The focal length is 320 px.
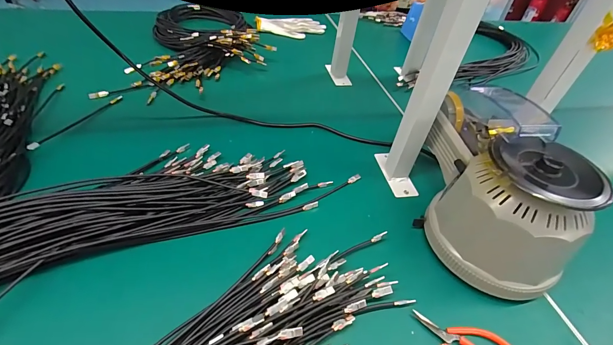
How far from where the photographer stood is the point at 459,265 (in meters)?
0.373

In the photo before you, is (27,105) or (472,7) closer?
(472,7)

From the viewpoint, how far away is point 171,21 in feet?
2.755

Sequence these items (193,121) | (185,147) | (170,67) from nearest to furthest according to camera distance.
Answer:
1. (185,147)
2. (193,121)
3. (170,67)

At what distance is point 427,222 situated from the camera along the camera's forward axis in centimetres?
42.2

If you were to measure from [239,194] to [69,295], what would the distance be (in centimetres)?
21.7

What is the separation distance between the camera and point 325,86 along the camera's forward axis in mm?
717

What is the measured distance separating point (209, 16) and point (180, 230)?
2.451ft

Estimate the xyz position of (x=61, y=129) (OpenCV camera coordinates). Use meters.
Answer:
(-0.399, -0.070, 0.515)

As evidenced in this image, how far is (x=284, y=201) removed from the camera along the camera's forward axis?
0.445 metres

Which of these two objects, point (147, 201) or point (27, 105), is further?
point (27, 105)

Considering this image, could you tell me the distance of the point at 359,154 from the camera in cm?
53.8

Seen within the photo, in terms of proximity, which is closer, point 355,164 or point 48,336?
point 48,336

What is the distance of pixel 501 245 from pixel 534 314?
0.306ft

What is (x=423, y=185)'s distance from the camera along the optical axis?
504 mm

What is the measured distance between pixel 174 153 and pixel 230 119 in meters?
0.126

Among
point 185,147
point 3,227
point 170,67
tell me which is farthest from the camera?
point 170,67

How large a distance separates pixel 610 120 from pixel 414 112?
27.20 inches

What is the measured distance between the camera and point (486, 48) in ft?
3.474

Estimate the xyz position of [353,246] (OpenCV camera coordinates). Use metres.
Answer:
(0.059, 0.094, 0.399)

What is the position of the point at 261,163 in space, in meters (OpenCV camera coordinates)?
(-0.068, -0.013, 0.475)

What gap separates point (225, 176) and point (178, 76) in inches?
13.61

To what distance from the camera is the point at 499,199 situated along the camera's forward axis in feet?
1.085
